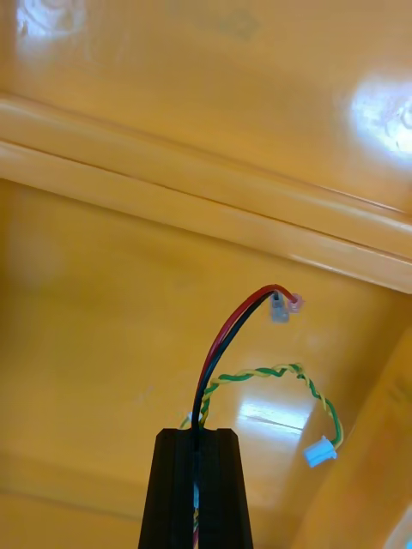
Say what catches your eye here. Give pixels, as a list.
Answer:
- yellow-green twisted cable [269,372]

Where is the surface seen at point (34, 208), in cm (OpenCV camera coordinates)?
(-10.2, -4.1, 21.0)

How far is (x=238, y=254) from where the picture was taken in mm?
219

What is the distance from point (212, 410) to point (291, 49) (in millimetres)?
243

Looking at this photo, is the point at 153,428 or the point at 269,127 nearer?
the point at 269,127

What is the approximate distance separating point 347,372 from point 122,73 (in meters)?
0.25

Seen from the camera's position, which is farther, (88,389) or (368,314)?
(88,389)

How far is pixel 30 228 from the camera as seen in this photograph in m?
0.21

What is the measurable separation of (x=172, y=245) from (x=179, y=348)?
0.247 feet

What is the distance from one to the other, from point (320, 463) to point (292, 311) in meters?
0.15

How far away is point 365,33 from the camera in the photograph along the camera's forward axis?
0.18m

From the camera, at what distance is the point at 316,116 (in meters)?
0.19

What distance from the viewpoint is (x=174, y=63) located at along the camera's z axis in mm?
184

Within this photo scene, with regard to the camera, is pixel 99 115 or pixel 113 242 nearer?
pixel 99 115

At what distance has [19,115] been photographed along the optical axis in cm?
13.3

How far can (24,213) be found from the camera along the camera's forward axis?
0.691ft

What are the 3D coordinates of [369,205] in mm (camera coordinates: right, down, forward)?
(104, -42, 206)

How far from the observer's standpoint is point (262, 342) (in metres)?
0.24
